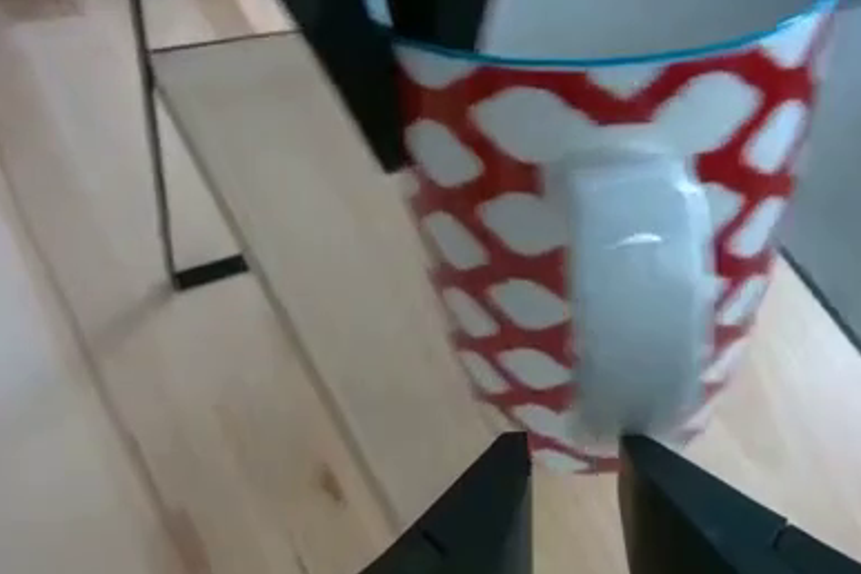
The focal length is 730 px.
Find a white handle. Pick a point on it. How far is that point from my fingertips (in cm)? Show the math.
Where the fingertips would meet: at (595, 466), depth: about 10.9 cm
White handle: at (628, 194), depth: about 10.3 cm
Forward = object depth - fingertip depth = 10.3 - 10.9 = -0.6 cm
Right of the fingertips: about 0.4 cm
Down from the fingertips: about -3.9 cm
Total distance = sqrt(forward^2 + right^2 + down^2) = sqrt((-0.6)^2 + 0.4^2 + (-3.9)^2) = 4.0 cm
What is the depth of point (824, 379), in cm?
28.1
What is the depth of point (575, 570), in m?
0.213
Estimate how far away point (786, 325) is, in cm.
28.9
